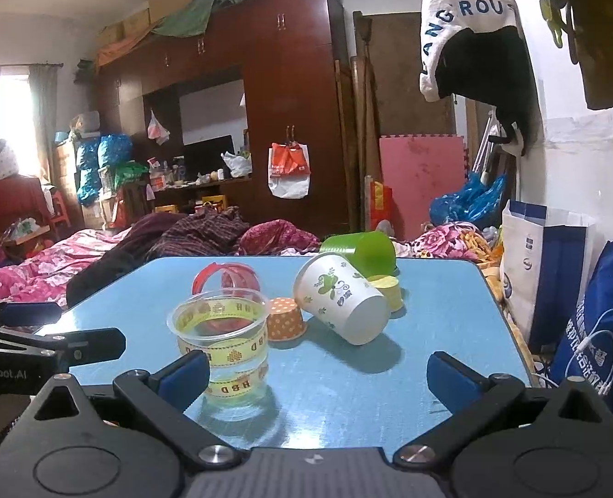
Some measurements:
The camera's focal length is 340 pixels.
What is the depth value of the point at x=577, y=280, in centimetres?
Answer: 58.4 cm
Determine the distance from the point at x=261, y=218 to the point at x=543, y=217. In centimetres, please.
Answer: 220.9 cm
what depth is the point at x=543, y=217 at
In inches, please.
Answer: 29.7 in
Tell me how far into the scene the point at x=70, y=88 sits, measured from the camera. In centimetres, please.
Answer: 314.3 cm
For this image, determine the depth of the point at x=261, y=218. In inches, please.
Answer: 107.2 in
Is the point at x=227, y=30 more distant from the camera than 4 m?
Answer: Nope
